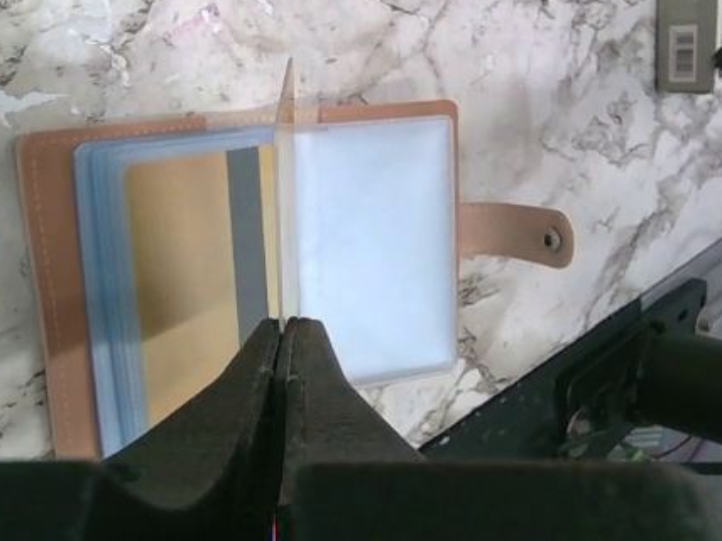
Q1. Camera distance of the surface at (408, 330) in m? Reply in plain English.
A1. 0.264m or so.

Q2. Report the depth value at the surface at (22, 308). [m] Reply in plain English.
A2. Approximately 0.194m.

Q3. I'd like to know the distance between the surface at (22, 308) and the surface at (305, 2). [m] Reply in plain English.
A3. The distance is about 0.135m.

